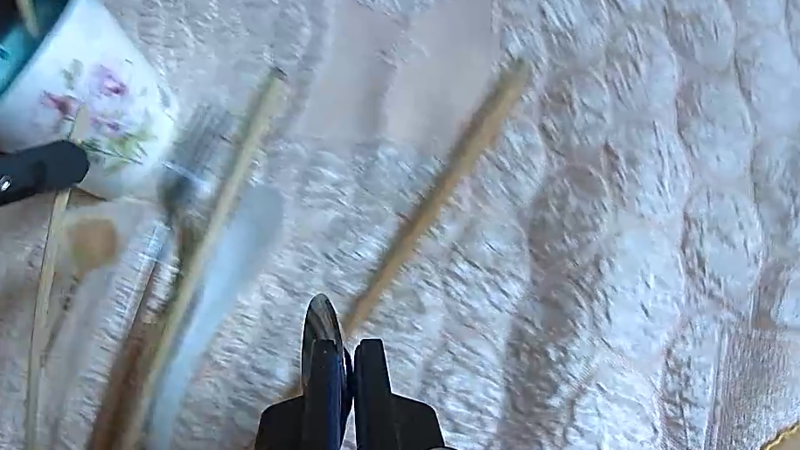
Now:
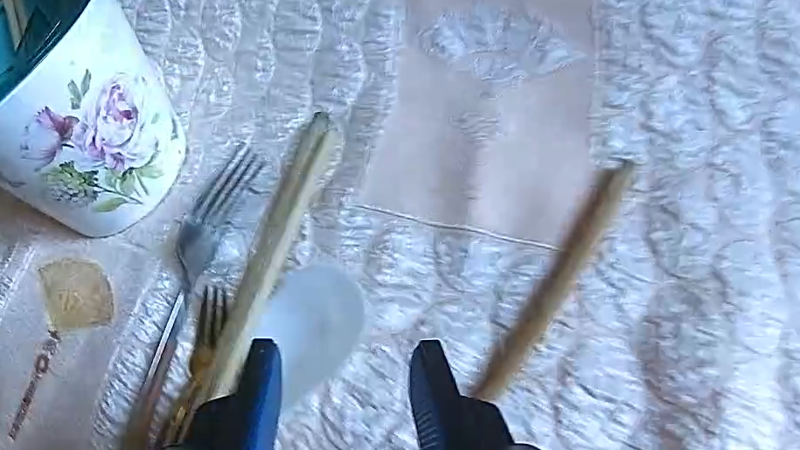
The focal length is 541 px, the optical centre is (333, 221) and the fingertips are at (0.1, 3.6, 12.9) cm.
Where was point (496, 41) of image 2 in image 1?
out of view
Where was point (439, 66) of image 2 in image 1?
[365, 10]
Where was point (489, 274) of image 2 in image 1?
[396, 175]
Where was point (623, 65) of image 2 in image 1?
out of view
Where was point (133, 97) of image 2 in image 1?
[120, 76]
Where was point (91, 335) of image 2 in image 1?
[100, 272]
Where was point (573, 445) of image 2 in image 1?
[460, 316]
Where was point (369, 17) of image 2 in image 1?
out of view
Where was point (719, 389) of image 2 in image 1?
[601, 253]
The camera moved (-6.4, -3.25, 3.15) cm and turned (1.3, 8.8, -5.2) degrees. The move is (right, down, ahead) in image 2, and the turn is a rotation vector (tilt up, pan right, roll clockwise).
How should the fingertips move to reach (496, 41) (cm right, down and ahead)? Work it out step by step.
Match in image 1: out of view, so can't triangulate
Depth by eye ≈ 23.1 cm
Right of the camera ≈ 7.5 cm
Down from the camera ≈ -8.3 cm
Offset = (right, down, depth) - fingertips = (7.5, -8.3, 23.1) - (0.1, 3.6, 12.9) = (7.4, -11.9, 10.2) cm
Between the fingers? no
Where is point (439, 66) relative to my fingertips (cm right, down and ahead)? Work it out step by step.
Match in image 1: (365, 10)
Lens distortion: small
Corrected for the turn = (365, 10) rotated by (-1.3, -8.8, 5.2) degrees = (300, 24)
Disparity in x = 300 - 439 = -139 px
Pixels from centre = 300 - 333 = -33 px
Depth = (focal length × move right - pixels from centre × move ahead) / disparity = (541 × (-6.4) - (-33) × 3.15) / (-139) = (-3462.4 - (-103.95)) / (-139) = -3358.45 / (-139) = 24.2 cm
Right of the camera ≈ 5.0 cm
Down from the camera ≈ -7.2 cm
Offset = (right, down, depth) - fingertips = (5.0, -7.2, 24.2) - (0.1, 3.6, 12.9) = (4.9, -10.8, 11.3) cm
Between the fingers? no
